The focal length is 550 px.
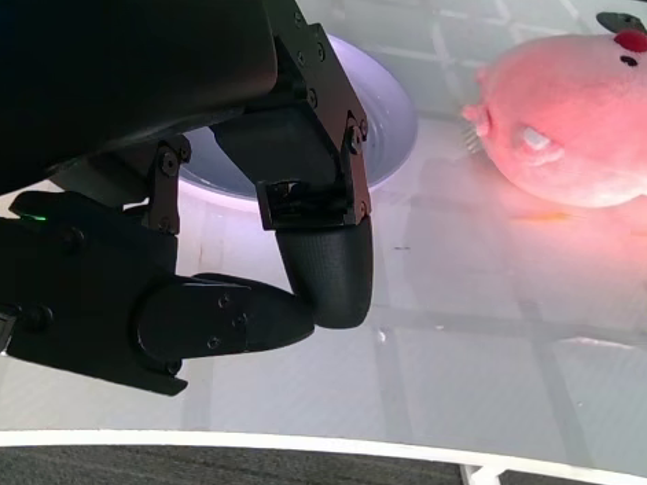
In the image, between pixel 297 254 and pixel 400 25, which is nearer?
pixel 297 254

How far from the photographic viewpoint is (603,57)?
32.0 centimetres

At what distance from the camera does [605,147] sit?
0.320 m

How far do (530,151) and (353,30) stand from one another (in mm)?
227

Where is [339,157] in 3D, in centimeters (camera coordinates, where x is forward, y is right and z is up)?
(11.8, 0.3, 1.8)

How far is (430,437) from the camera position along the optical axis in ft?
0.811

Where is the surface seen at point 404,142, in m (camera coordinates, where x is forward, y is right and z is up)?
(0.350, 0.051, 0.064)

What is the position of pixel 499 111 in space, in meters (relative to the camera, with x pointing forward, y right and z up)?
(0.344, 0.109, 0.081)

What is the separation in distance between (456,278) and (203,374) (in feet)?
0.502

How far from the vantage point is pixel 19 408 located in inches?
8.33

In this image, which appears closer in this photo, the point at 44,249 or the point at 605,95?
the point at 44,249

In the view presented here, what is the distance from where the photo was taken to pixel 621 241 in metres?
0.370

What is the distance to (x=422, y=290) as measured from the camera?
0.303 meters

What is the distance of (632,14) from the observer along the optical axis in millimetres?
647

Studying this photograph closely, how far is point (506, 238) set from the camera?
34.6cm

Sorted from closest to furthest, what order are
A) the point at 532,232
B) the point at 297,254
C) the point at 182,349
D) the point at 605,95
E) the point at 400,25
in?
1. the point at 182,349
2. the point at 297,254
3. the point at 605,95
4. the point at 532,232
5. the point at 400,25

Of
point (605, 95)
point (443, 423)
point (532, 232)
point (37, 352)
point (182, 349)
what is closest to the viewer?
point (37, 352)

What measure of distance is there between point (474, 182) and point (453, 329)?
0.416 feet

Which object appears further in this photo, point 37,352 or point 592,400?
point 592,400

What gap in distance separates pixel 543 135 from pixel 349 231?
0.241 meters

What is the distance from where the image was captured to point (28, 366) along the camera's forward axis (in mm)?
222

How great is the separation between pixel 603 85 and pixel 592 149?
1.38 inches

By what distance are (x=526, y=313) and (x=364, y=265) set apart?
205mm
